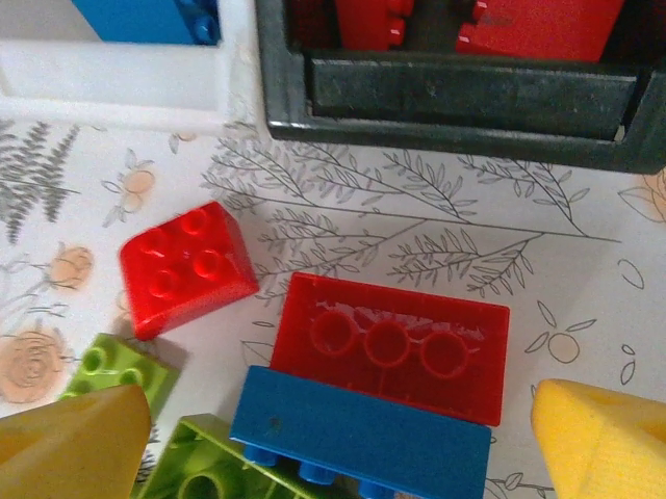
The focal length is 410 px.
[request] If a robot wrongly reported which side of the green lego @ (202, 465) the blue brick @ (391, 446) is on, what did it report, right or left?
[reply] left
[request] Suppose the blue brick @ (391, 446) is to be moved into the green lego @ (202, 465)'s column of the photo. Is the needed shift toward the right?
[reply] no
